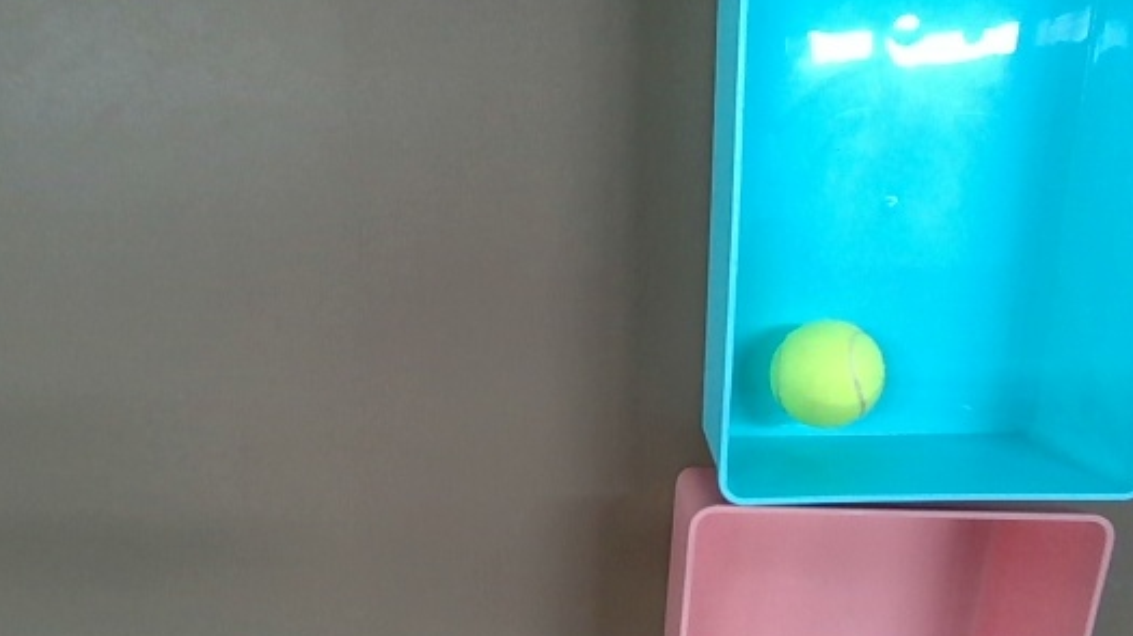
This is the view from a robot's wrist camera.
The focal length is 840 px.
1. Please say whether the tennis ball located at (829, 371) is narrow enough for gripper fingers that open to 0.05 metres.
nope
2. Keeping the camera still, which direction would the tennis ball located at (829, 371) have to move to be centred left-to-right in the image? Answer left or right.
left
